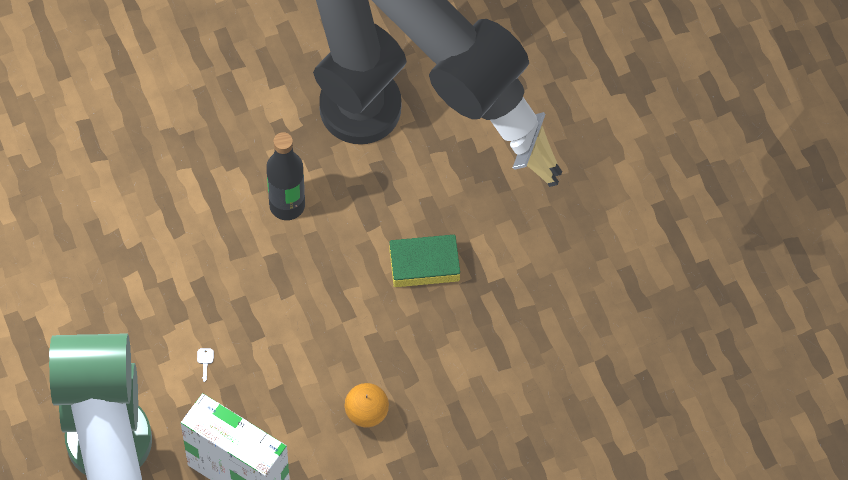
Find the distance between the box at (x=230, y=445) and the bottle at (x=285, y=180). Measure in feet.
Somewhere around 1.6 ft.
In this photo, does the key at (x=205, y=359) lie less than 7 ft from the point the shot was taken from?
no
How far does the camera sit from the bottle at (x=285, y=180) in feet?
Its depth is about 14.7 ft.
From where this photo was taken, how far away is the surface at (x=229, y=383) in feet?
About 14.7 ft from the camera.
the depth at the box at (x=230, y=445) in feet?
Its depth is about 13.9 ft.
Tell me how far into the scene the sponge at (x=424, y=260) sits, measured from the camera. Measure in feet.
Approximately 14.9 ft.
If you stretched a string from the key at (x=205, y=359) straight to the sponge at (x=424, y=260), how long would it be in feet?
Close to 1.3 ft.
